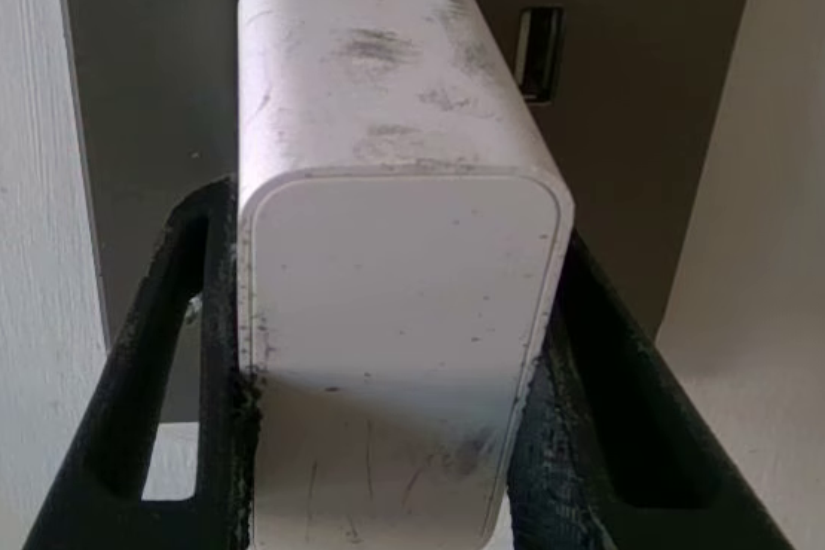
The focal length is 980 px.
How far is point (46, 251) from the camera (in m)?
0.150
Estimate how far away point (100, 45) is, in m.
0.126
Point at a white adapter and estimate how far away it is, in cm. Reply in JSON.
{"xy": [403, 238], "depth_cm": 9.1}
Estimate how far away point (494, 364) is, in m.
0.100
